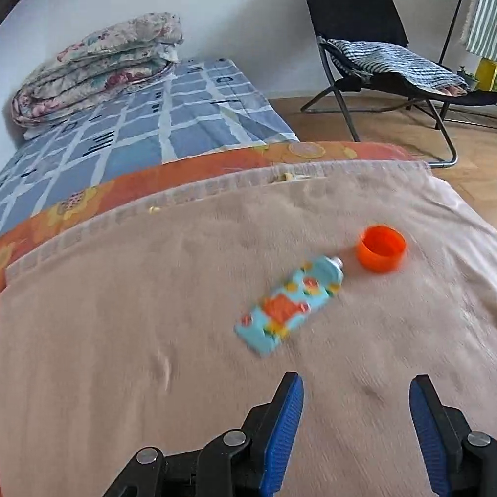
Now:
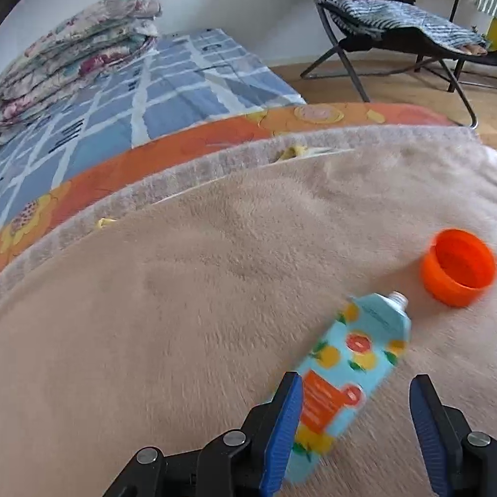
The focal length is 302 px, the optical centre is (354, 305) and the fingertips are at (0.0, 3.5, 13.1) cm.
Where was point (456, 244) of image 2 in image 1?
[380, 234]
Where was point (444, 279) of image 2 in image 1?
[370, 255]
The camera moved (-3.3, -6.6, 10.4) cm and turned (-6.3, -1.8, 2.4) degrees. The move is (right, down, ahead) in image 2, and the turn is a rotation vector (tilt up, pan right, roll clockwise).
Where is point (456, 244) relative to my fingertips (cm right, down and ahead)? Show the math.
Match in image 1: (380, 234)
Lens distortion: small
Without the rotation = (380, 234) rotated by (6.3, 1.8, -2.4) degrees = (387, 196)
Parallax in x = 387 − 456 = -69 px
Pixels from centre = 387 − 354 = 33 px
Depth = (focal length × move right − pixels from centre × move ahead) ÷ parallax = (302 × (-3.3) − 33 × 10.4) ÷ (-69) = (-996.6 − 343.2) ÷ (-69) = -1339.8 ÷ (-69) = 19.4 cm
Right of the camera ≈ 7.0 cm
Down from the camera ≈ -4.1 cm
From the fingertips = (right, down, depth) − fingertips = (7.0, -4.1, 19.4) − (0.0, 3.5, 13.1) = (7.0, -7.6, 6.3) cm
Between the fingers? no
